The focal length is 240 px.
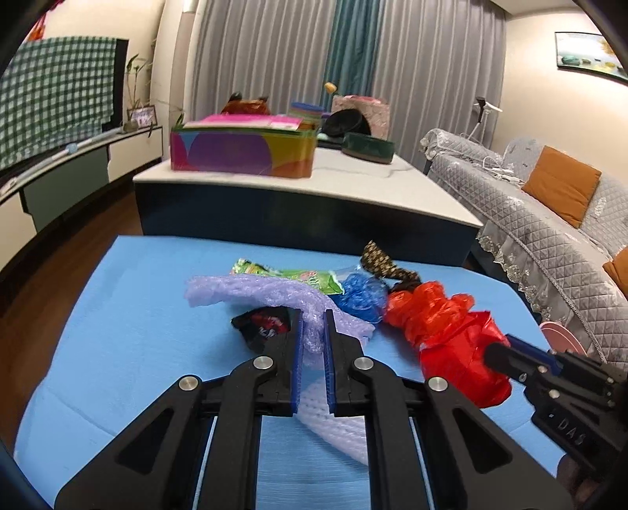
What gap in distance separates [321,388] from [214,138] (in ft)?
1.144

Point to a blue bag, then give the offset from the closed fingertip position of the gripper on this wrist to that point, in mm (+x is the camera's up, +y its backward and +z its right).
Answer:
(359, 295), offset (-6, -113, 46)

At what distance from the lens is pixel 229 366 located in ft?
0.657

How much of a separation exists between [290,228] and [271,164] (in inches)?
3.85

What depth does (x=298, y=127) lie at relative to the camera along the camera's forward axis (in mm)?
373

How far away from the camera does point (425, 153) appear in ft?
5.004

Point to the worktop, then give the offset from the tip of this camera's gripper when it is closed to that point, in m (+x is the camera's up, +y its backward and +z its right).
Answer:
[137, 314], offset (-0.033, -0.092, -0.208)

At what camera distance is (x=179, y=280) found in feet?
0.919

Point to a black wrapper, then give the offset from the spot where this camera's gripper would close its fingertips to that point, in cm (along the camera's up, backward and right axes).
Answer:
(260, 323), offset (-2.9, -8.8, -5.1)

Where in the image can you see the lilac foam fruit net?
(251,292)

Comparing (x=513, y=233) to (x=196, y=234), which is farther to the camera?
(x=513, y=233)

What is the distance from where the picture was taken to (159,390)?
0.527ft

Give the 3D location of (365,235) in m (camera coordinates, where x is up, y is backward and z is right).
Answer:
(0.031, -0.347, 0.074)

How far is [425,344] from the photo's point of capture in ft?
0.594

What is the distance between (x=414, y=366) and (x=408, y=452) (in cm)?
21.4

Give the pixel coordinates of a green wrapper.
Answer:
(290, 276)

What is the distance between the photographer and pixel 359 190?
13.72 inches

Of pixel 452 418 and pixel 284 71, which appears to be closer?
pixel 452 418

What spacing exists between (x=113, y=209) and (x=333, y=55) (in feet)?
6.484

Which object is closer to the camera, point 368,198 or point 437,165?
point 368,198

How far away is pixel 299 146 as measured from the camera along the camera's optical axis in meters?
0.319

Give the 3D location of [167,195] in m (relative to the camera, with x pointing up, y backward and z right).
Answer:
(0.094, -0.321, -0.230)
